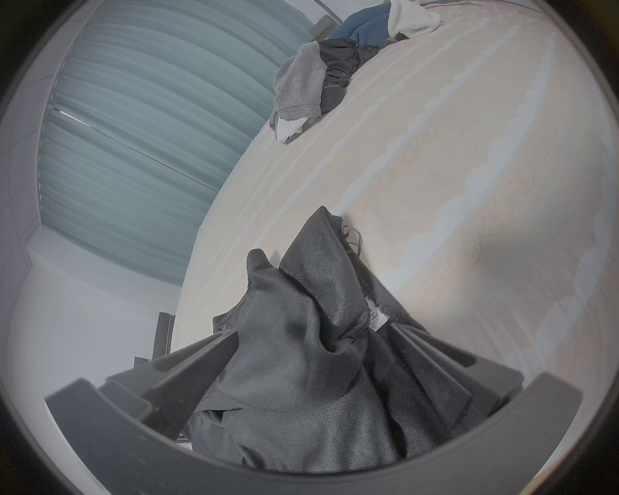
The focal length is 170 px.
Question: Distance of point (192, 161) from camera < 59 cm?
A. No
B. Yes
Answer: A

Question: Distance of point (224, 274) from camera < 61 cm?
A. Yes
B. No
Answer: A

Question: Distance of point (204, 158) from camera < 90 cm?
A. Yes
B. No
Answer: B

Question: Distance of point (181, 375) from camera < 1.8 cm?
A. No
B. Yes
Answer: A

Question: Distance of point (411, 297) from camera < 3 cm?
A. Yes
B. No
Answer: B

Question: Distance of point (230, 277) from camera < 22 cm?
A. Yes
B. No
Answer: B

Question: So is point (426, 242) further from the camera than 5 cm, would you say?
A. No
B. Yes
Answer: B

